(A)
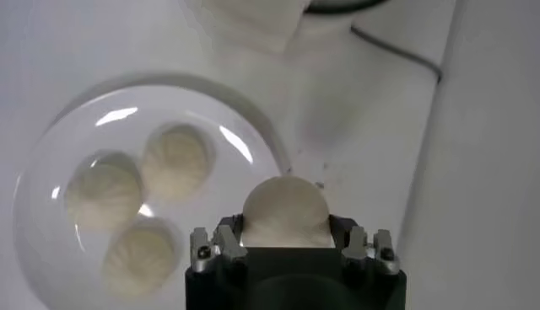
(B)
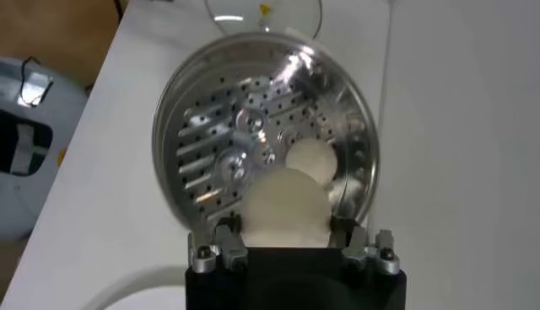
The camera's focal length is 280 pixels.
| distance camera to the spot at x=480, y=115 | 44.6cm |
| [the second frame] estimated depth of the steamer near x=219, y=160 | 38.5cm |
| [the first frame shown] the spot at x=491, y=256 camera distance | 33.2cm |
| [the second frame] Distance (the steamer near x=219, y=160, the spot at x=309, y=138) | 13.7cm |
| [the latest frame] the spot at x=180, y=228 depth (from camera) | 48.9cm |
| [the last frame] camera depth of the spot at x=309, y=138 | 41.9cm |
